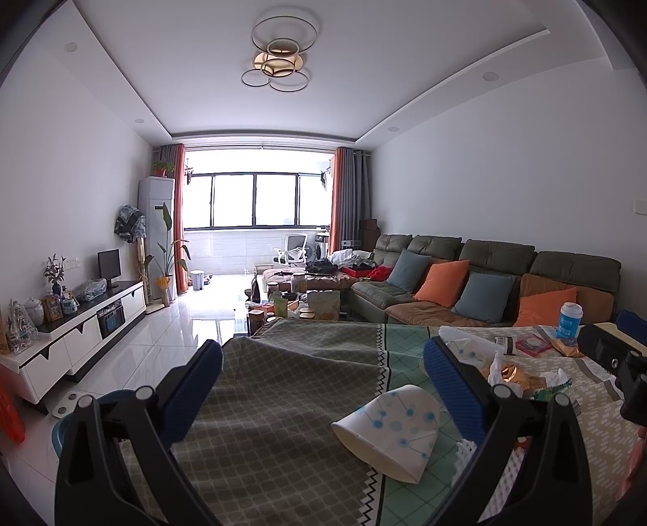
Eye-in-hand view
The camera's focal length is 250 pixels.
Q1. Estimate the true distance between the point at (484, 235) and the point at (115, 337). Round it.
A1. about 342cm

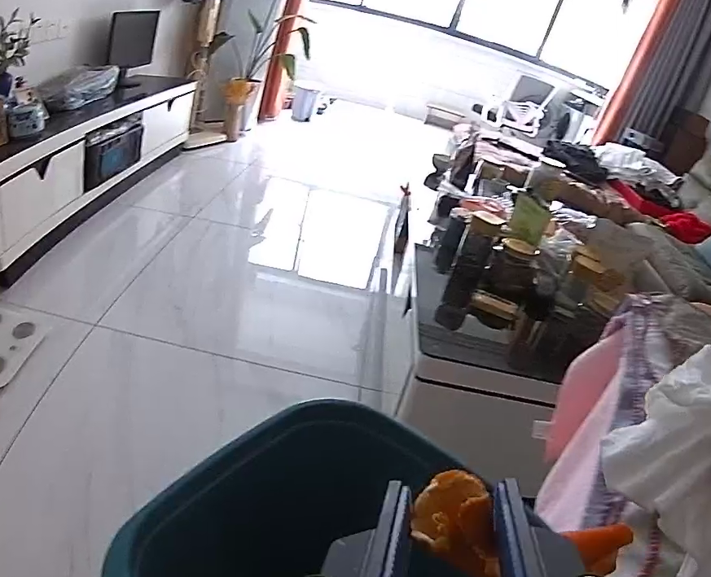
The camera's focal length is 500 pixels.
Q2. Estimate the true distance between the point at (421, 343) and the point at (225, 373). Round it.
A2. about 63cm

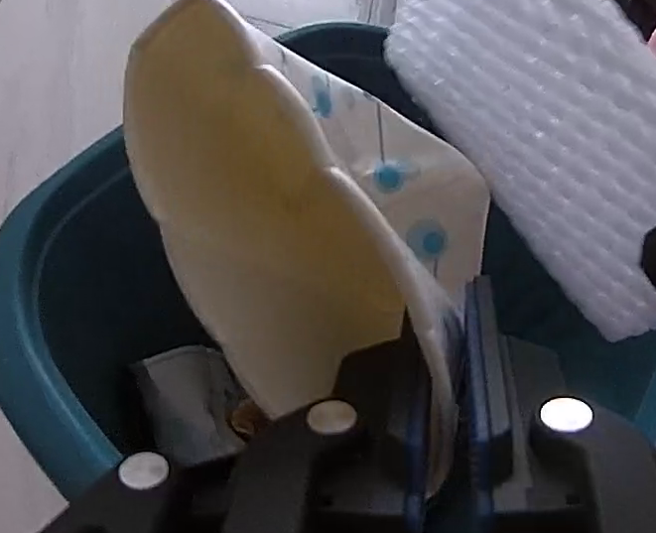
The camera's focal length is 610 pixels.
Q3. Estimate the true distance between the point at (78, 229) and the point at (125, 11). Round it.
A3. about 114cm

